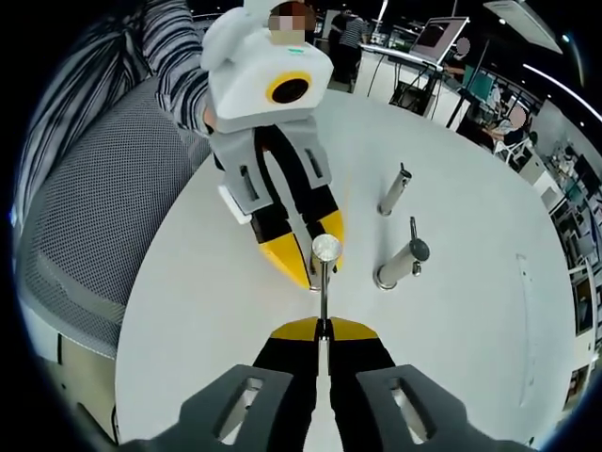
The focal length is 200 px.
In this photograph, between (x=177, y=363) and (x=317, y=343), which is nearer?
(x=317, y=343)

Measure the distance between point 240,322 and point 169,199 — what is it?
209mm

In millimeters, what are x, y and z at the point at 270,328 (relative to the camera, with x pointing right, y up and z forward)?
(-37, -83, 153)

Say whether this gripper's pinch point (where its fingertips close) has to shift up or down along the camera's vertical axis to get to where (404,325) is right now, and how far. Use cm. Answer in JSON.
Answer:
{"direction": "down", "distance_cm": 3.1}

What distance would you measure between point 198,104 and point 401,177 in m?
0.198

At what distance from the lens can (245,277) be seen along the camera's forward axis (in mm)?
175

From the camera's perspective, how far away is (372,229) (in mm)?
220

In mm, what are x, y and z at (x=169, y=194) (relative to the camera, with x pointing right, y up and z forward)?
(-209, 53, 233)

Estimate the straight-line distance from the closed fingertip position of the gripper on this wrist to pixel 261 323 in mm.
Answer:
59

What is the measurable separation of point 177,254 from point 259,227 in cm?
12.2

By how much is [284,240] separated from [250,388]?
9.7cm

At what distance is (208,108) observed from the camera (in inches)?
4.50

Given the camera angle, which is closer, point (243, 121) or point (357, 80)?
point (243, 121)

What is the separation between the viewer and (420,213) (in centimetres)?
24.4

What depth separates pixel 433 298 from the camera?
0.591 feet

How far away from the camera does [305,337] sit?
8.5cm

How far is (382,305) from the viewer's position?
0.174m

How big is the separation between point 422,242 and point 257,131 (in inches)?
5.92

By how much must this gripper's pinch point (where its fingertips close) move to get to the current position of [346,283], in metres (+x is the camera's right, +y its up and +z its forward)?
(0.028, 0.011, 0.057)

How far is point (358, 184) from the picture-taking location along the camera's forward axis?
257 mm

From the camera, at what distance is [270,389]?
0.152ft

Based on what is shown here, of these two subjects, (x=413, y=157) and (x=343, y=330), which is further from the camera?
(x=413, y=157)

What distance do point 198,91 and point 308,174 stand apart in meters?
0.119

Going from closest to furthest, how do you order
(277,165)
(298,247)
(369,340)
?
(369,340) → (298,247) → (277,165)

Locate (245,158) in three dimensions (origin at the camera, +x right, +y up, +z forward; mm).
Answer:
(-46, 49, 125)

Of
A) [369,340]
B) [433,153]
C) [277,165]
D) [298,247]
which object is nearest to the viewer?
[369,340]

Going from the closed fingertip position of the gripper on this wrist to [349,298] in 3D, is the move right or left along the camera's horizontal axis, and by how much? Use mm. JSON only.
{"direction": "right", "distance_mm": 29}
